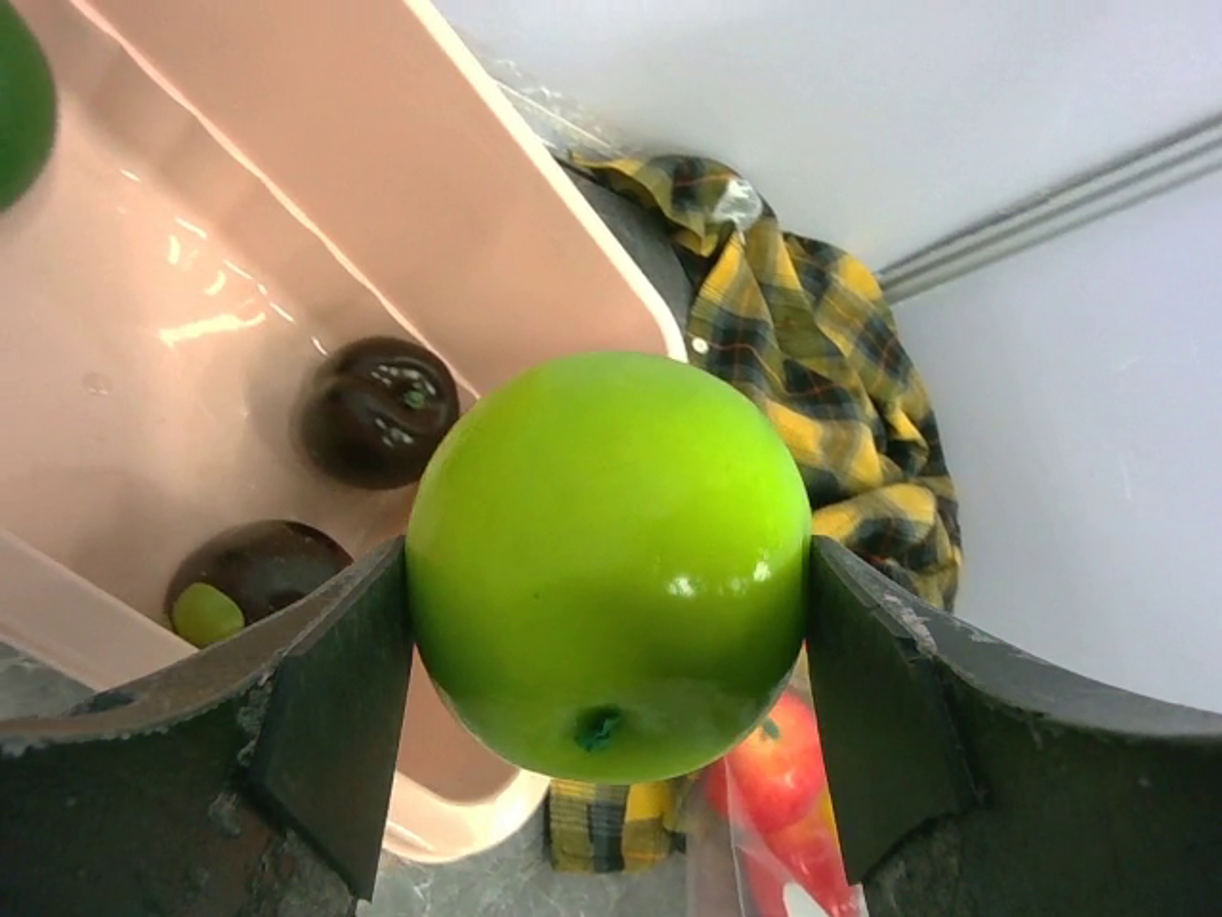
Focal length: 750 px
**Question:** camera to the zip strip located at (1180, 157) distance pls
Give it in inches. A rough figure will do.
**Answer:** 27 inches

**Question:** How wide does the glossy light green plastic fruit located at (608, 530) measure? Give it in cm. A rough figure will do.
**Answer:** 7 centimetres

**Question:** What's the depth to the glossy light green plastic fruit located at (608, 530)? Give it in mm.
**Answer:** 110 millimetres

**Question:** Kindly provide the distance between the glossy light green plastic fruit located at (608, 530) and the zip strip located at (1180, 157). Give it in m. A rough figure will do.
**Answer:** 0.82 metres

